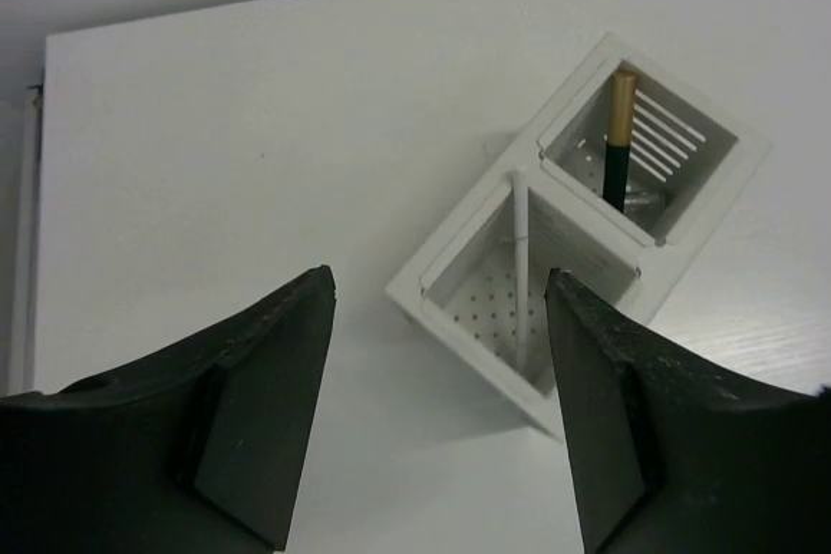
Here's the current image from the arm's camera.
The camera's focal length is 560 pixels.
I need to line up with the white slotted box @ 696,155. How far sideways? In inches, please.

right by 6

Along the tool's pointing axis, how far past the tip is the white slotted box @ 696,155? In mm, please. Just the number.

150

